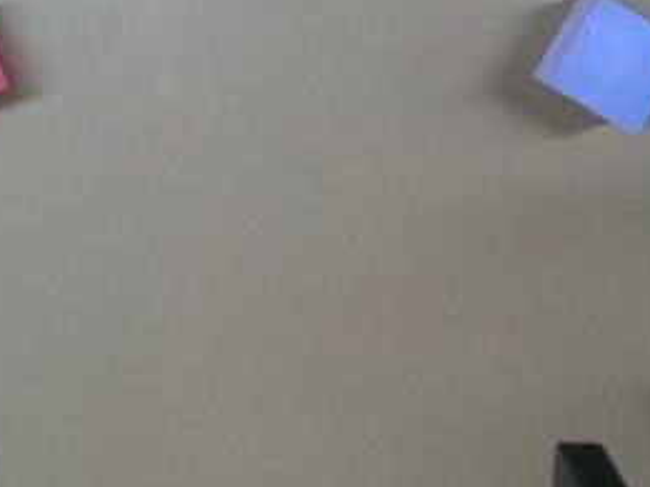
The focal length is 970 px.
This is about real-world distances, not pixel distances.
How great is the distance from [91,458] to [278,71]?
0.294 m

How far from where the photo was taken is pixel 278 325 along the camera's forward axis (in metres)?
0.654

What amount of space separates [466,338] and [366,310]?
0.069 metres

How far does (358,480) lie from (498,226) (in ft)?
0.654

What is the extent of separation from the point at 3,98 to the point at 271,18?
18.1cm

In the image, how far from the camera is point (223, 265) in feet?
2.113

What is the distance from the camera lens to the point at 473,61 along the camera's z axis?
60.5cm

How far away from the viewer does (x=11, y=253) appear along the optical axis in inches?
25.39

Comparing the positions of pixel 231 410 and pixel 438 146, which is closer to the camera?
pixel 438 146

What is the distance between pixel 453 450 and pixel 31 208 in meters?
0.325

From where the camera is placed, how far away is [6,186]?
633 millimetres

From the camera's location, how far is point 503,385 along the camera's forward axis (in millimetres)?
661

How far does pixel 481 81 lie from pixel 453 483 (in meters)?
0.274

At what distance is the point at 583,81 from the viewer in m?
0.550

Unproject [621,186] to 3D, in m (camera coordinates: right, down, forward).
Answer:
(0.191, -0.038, 0.624)

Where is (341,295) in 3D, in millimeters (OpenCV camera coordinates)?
(11, 33, 647)

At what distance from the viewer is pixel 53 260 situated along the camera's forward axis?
2.117 feet

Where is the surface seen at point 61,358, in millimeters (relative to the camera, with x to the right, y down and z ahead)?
(-176, 75, 663)

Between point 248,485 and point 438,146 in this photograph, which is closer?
point 438,146

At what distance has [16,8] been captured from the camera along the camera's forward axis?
603 millimetres
